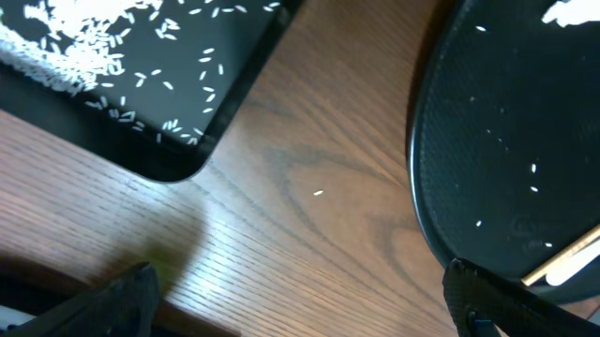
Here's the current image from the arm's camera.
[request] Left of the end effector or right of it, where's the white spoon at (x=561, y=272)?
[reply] In the photo, the white spoon at (x=561, y=272) is found to the right of the gripper.
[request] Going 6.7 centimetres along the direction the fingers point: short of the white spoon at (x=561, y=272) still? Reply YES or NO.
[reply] YES
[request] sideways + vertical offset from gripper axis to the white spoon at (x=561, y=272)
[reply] The sideways and vertical offset from the gripper's axis to the white spoon at (x=561, y=272) is 26.2 centimetres to the right and 15.6 centimetres down.
